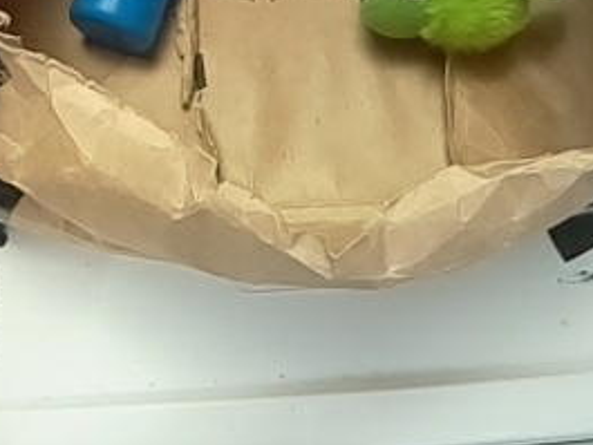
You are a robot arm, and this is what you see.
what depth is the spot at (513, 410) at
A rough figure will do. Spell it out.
two hundred eighty-five millimetres
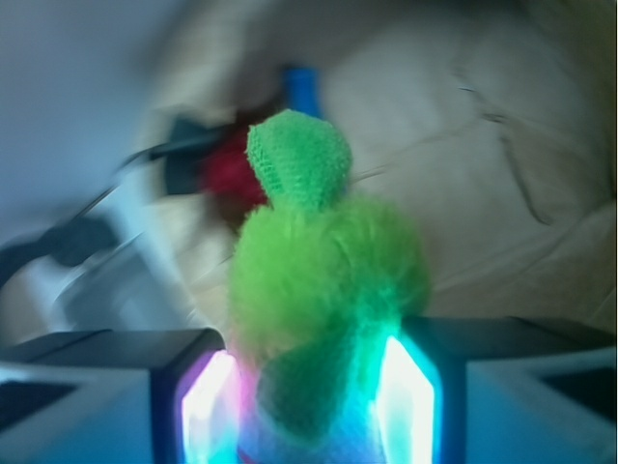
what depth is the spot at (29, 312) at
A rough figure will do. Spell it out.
three hundred nineteen millimetres
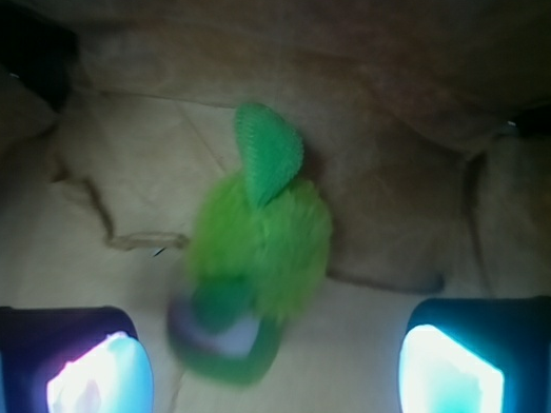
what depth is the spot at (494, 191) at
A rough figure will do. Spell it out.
one hundred eleven millimetres
